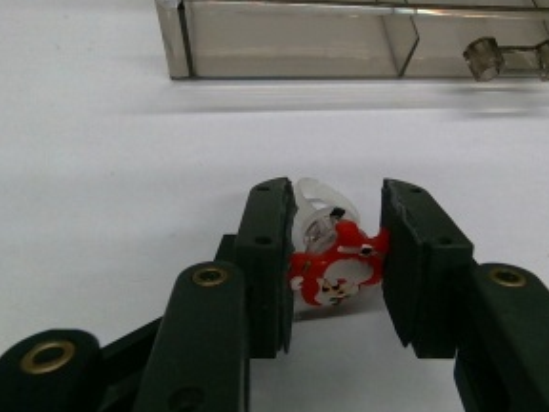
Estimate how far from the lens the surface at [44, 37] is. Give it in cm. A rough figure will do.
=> 15 cm
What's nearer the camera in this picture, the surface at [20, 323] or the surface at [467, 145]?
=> the surface at [20, 323]
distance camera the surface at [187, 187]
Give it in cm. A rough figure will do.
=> 12 cm
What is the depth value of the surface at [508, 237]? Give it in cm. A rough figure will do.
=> 12 cm
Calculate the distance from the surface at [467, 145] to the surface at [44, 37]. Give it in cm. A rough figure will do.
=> 15 cm
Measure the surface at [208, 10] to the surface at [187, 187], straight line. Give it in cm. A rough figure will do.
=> 5 cm
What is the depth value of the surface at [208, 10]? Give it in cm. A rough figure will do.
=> 12 cm
